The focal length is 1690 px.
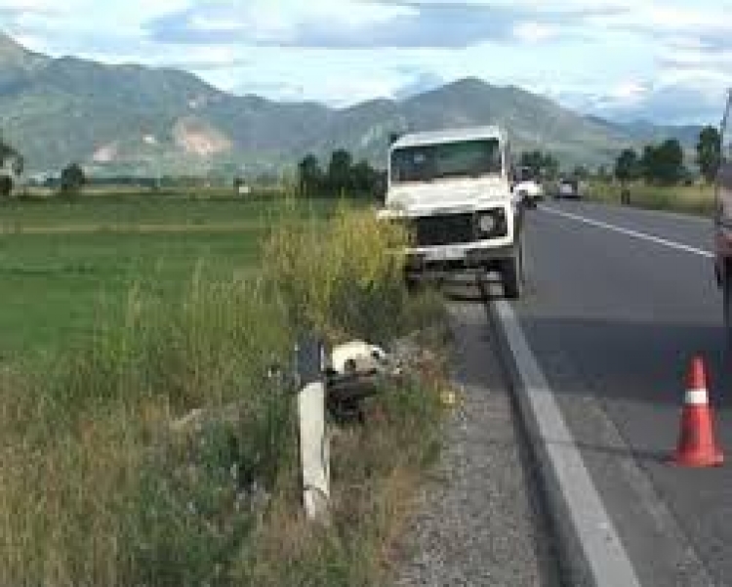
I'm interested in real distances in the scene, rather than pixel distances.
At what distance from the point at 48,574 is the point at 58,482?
1448 mm

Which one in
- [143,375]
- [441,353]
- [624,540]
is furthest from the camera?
[441,353]

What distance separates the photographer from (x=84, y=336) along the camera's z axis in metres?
14.9

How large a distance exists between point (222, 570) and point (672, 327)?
12.2 meters

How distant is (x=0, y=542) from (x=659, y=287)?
1751cm

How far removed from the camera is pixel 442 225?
72.4 feet

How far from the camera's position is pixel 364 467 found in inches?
353

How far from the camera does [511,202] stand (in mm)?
22547

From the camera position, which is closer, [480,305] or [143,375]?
[143,375]

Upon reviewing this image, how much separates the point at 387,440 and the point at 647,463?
5.26 feet

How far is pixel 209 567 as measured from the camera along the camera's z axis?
6.17 m

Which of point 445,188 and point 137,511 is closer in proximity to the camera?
point 137,511

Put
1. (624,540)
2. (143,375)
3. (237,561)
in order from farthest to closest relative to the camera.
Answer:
(143,375) → (624,540) → (237,561)

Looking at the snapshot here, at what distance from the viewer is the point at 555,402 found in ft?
40.4

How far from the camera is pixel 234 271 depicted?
15.9 m

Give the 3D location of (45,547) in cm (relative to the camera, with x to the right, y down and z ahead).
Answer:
(-130, 103, 687)

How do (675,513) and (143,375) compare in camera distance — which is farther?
(143,375)

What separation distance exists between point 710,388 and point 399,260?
251 inches

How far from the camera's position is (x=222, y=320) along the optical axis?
475 inches

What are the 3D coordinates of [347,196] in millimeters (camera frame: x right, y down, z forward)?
(-237, -1266, 22109)

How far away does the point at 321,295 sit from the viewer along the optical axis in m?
16.0

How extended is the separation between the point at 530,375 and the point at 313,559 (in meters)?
7.31

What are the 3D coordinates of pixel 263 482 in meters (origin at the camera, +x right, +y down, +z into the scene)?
(-0.50, 0.91, 8.19)
